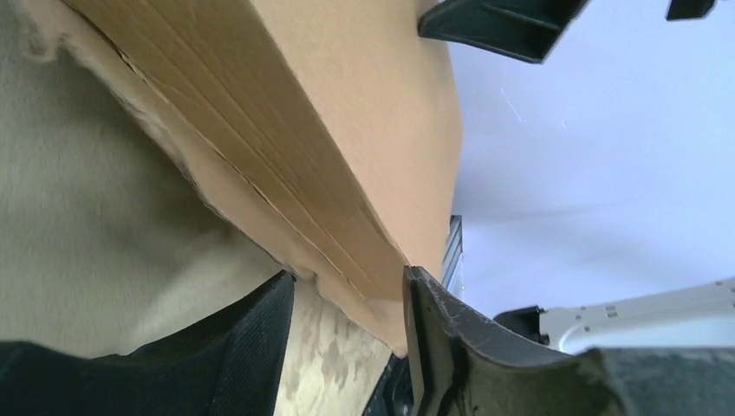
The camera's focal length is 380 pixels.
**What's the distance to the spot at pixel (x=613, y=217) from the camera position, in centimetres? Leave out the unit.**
58.1

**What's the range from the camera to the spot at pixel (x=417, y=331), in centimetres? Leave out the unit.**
12.2

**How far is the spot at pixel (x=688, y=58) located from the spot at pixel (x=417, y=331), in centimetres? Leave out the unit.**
58.2

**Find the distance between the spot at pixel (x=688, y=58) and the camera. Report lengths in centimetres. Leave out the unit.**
47.9

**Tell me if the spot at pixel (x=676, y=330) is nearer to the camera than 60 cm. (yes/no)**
yes

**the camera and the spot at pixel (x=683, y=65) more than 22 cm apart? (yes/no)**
yes

